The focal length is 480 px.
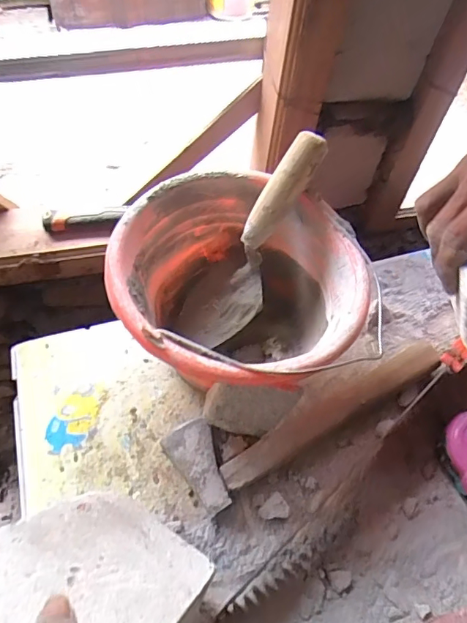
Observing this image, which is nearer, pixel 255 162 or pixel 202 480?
pixel 202 480

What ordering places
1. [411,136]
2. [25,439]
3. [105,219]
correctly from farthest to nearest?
[105,219], [411,136], [25,439]

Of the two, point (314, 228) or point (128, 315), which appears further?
point (314, 228)

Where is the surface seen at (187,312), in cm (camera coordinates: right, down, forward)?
(-5.4, 0.0, 57.0)

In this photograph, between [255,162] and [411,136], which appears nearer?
[411,136]

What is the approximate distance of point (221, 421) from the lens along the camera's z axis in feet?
1.646

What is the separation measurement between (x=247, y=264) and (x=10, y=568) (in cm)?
34.7

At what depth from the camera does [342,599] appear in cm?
45.8

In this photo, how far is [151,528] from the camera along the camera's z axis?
0.427 metres

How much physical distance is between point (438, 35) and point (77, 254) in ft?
1.729

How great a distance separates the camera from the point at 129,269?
0.472 m

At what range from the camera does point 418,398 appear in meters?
0.555

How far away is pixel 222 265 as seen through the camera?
0.577m

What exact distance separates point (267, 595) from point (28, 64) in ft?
1.982

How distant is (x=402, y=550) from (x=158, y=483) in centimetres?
24.9

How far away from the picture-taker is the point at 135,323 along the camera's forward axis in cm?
41.1

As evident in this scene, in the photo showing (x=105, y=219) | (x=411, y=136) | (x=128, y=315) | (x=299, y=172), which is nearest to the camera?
(x=128, y=315)

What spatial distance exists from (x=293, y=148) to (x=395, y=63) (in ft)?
0.662

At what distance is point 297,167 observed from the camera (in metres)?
0.459

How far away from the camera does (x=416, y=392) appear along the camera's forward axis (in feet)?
1.820

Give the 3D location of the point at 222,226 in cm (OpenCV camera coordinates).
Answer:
(-1.3, -10.2, 56.3)

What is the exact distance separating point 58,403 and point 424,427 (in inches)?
16.14

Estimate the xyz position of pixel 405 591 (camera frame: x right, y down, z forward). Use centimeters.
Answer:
(16.1, 26.0, 46.7)
